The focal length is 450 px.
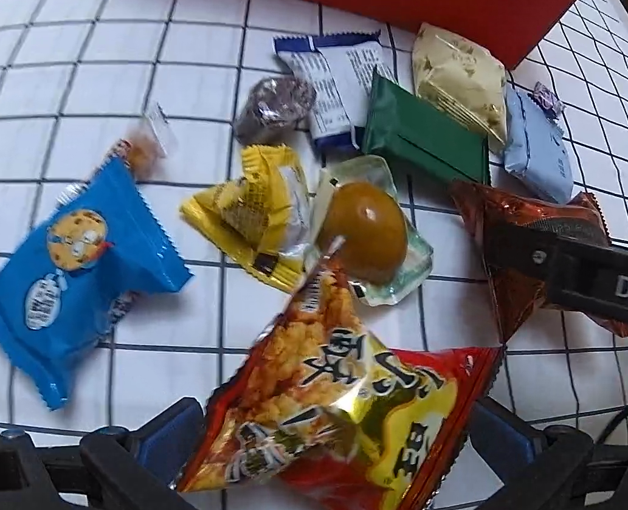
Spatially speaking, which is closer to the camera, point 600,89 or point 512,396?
point 512,396

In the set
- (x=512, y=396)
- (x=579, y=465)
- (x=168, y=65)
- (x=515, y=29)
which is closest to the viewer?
(x=579, y=465)

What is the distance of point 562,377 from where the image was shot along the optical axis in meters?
0.225

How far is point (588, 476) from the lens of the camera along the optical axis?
0.246 feet

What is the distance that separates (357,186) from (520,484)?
0.502 ft

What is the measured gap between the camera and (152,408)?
17.4 cm

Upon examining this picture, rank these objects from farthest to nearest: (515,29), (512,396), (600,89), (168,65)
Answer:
(600,89) > (515,29) > (168,65) > (512,396)

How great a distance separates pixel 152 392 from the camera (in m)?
0.176

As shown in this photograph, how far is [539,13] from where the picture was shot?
24.1 centimetres

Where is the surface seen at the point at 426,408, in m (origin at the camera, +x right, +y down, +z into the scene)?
(0.036, 0.049, 0.137)

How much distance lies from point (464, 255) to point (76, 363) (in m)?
0.197

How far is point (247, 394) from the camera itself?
0.135 metres

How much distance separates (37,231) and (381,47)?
21.1 cm

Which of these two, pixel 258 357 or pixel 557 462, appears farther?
pixel 258 357

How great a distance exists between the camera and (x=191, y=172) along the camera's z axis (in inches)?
8.44

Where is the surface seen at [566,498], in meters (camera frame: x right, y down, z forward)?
(0.048, 0.046, 0.068)

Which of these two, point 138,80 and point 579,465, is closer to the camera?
point 579,465

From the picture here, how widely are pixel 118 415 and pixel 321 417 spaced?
0.317ft

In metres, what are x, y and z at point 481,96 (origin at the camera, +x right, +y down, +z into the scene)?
(0.095, -0.094, 0.242)

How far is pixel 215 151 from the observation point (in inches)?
8.71

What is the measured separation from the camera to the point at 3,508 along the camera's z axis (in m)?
0.054

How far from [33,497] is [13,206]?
175mm

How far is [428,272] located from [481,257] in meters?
0.050
